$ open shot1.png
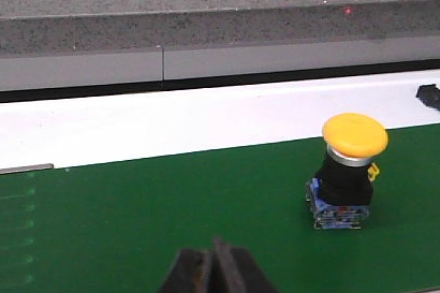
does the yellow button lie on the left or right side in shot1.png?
right
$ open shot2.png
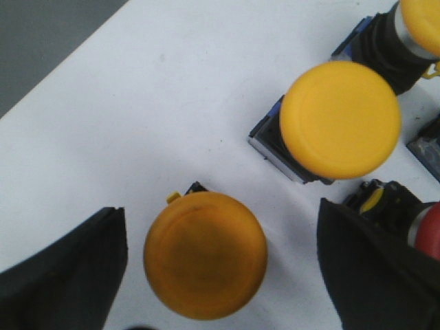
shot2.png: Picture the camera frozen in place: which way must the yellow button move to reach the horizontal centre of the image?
left
